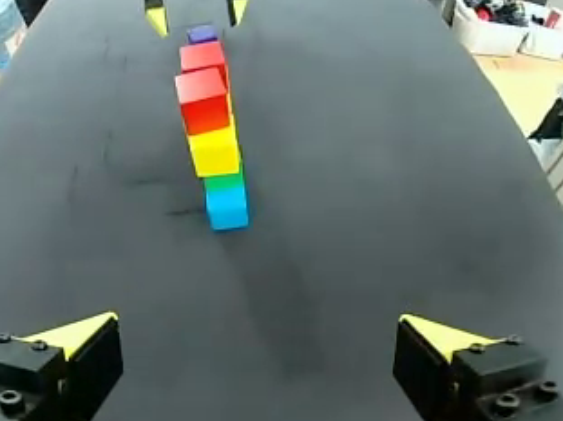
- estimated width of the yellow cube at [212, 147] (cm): 3.0
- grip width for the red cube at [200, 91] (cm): 3.0
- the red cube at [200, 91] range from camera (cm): 23.5
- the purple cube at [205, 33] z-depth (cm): 43.3
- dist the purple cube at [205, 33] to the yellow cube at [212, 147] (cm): 24.5
